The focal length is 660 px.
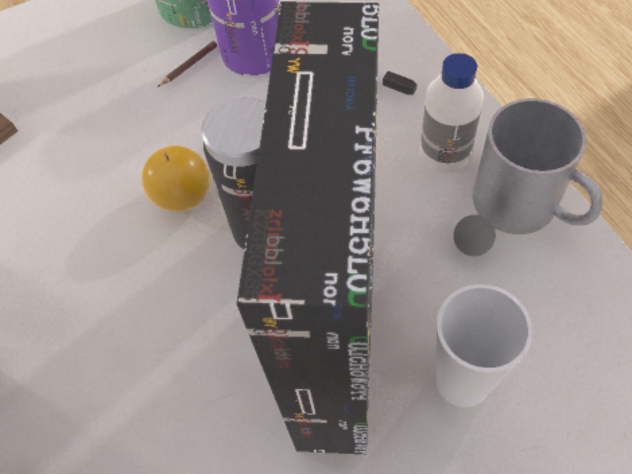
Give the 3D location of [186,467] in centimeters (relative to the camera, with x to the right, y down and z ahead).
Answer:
(-10.2, 18.4, 52.2)

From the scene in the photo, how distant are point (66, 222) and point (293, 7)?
0.376 m

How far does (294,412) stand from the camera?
0.423m

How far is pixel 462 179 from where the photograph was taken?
2.120 feet

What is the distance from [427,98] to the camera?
0.593 metres

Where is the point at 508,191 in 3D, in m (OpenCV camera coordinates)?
(0.167, -0.039, 0.562)

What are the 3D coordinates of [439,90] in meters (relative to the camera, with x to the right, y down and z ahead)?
(0.110, -0.129, 0.579)

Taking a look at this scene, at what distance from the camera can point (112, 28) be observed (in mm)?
787

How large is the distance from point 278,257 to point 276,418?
11.12 inches

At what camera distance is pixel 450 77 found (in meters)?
0.559

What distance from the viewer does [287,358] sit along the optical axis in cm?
33.7

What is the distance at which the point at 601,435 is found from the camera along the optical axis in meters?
0.510

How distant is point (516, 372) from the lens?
54.2 centimetres

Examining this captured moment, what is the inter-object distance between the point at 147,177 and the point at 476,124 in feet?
1.007

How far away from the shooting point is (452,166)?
64.4 cm
